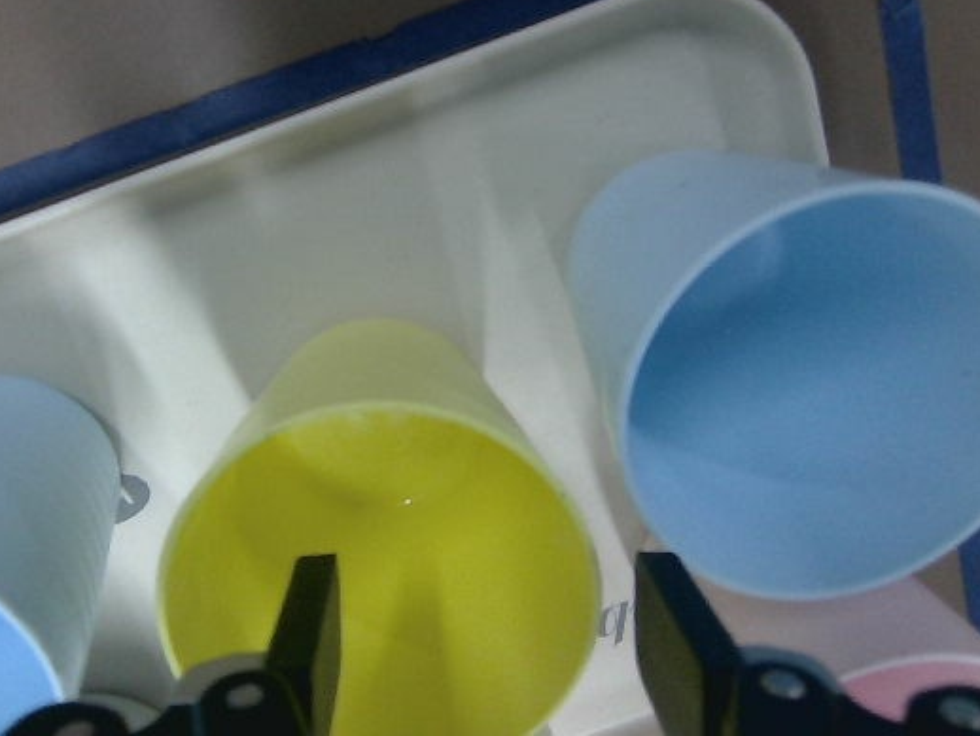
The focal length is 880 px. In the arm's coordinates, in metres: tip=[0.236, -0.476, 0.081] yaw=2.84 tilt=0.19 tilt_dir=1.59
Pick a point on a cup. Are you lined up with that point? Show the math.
Cup: pixel (381, 456)
Where the gripper would land: (453, 445)
Offset right in the image: about -0.017 m
Offset up in the image: about -0.004 m
Image right, in the arm's axes = (cos(yaw), sin(yaw)) = (cos(2.84), sin(2.84)) = (-0.955, 0.297)
Image up, in the arm's axes = (-sin(yaw), cos(yaw)) = (-0.297, -0.955)
Move = offset right * image right + offset up * image up = -0.017 * (-0.955, 0.297) + (-0.004) * (-0.297, -0.955) = (0.017, -0.001) m
New position = tip + move = (0.236, -0.476) + (0.017, -0.001) = (0.253, -0.477) m
Length of the move = sqrt(0.017^2 + (-0.001)^2) = 0.017 m
Lined up (within 0.02 m)? 0.017 < 0.02, so yes
